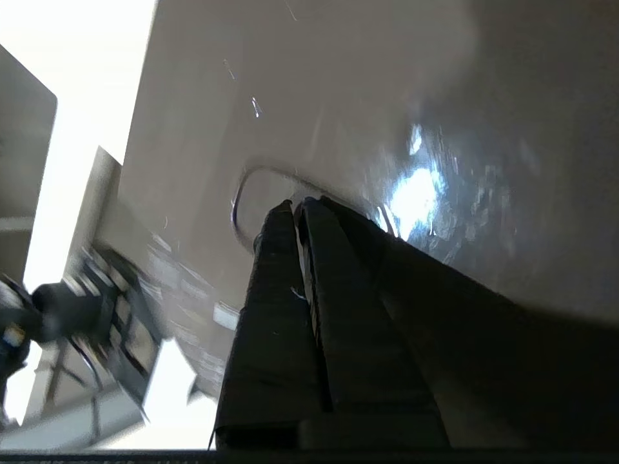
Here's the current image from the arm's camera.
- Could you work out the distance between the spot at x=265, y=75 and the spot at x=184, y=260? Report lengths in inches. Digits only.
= 3.8
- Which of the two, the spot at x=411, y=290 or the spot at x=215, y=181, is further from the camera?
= spot at x=215, y=181
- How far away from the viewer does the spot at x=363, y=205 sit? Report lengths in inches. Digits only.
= 5.4
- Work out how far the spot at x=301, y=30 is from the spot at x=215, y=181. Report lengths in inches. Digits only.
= 2.8
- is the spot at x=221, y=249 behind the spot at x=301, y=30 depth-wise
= yes
